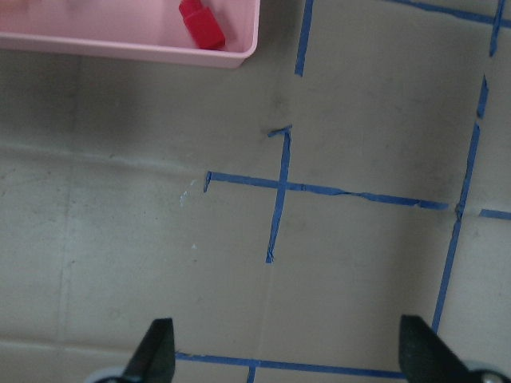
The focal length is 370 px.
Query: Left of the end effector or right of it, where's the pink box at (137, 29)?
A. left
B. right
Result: A
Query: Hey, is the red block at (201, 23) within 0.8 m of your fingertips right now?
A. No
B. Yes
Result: B
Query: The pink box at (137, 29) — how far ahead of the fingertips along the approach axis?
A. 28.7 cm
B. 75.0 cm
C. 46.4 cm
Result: A
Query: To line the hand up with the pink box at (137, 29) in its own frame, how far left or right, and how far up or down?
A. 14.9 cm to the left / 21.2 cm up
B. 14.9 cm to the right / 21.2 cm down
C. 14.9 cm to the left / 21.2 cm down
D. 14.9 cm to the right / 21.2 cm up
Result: A
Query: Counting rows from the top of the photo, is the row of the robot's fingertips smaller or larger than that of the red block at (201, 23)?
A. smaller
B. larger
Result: B
